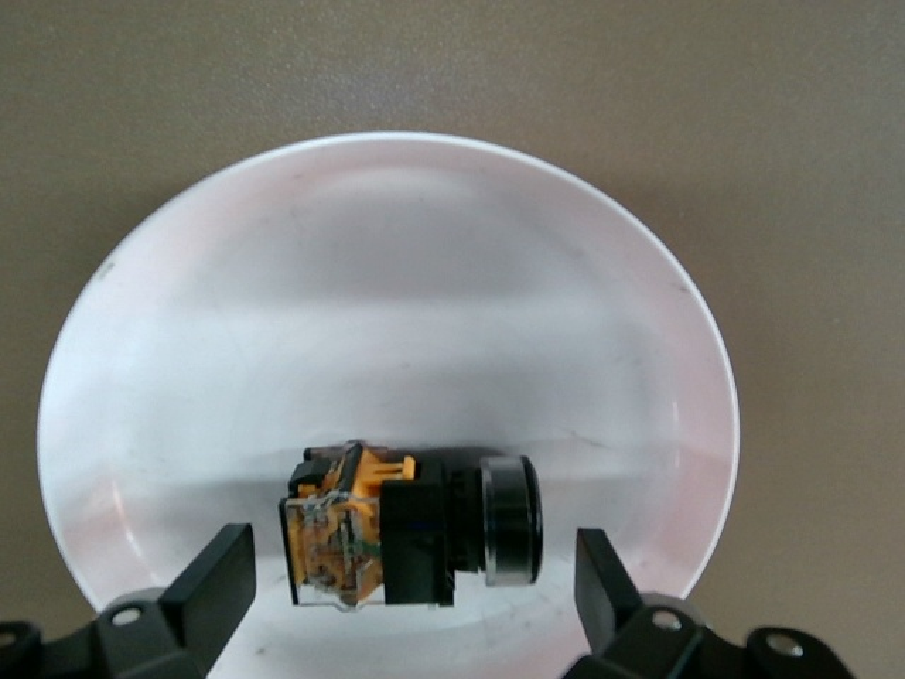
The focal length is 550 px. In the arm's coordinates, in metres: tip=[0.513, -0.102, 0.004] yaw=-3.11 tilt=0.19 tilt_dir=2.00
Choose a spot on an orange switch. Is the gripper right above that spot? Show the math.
Orange switch: pixel (412, 532)
Spot straight below the gripper: (420, 541)
Offset right in the picture ≈ -0.002 m
Offset up in the picture ≈ 0.024 m
Picture right, in the arm's axes = (cos(yaw), sin(yaw)) = (cos(-3.11), sin(-3.11)) = (-1.000, -0.032)
Picture up, in the arm's axes = (-sin(yaw), cos(yaw)) = (0.032, -1.000)
Move = offset right × picture right + offset up × picture up = -0.002 × (-1.000, -0.032) + 0.024 × (0.032, -1.000) = (0.003, -0.024) m
New position = tip + move = (0.513, -0.102) + (0.003, -0.024) = (0.516, -0.126) m
Length of the move = √(0.003² + (-0.024)²) = 0.024 m
Lined up (within 0.02 m)? 0.024 ≥ 0.02, so no
